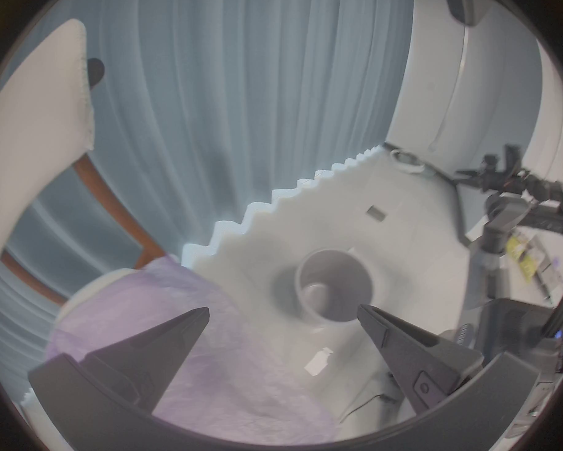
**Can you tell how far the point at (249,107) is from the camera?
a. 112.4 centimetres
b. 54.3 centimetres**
b

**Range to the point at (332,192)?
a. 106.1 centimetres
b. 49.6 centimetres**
a

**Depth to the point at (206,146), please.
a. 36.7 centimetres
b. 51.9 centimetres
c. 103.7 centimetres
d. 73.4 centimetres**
b

